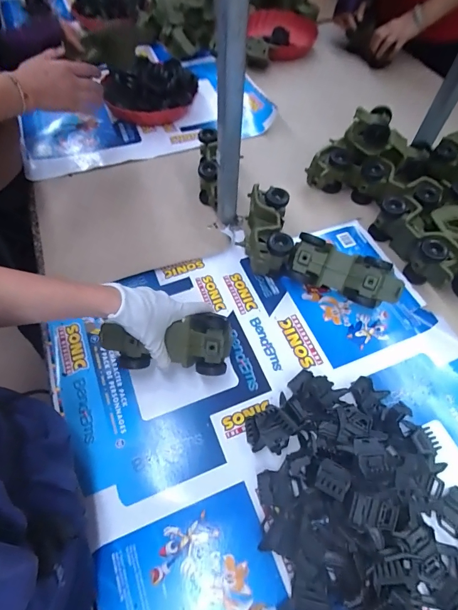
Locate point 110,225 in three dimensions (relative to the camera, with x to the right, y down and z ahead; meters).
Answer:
(-0.259, -0.173, 0.775)

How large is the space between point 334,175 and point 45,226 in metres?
0.627

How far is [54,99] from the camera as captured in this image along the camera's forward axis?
627 millimetres

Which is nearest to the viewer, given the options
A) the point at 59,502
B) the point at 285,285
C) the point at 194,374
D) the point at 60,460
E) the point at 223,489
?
the point at 59,502

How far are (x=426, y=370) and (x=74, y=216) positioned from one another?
0.746m

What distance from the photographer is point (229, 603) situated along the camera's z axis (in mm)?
411

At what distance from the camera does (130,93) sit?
2.826 ft

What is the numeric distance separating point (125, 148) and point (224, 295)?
0.482 meters

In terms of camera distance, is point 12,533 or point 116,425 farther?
point 116,425

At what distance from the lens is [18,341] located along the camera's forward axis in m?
1.007

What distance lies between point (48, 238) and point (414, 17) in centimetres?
113.7

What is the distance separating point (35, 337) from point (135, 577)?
30.78 inches

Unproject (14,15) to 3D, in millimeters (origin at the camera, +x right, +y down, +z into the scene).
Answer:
(-684, -922, 1133)

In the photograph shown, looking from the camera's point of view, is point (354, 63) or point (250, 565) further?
point (354, 63)

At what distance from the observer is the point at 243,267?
26.27 inches

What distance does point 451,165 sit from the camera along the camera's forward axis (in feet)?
2.441

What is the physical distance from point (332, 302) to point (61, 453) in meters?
0.469

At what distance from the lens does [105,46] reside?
0.689m

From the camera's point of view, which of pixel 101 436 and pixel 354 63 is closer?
pixel 101 436

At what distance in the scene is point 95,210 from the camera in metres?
0.779

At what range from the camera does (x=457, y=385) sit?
55.0cm

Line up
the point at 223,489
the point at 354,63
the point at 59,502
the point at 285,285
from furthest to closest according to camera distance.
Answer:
1. the point at 354,63
2. the point at 285,285
3. the point at 223,489
4. the point at 59,502

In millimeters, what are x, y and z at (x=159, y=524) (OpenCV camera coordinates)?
(-87, 276, 447)
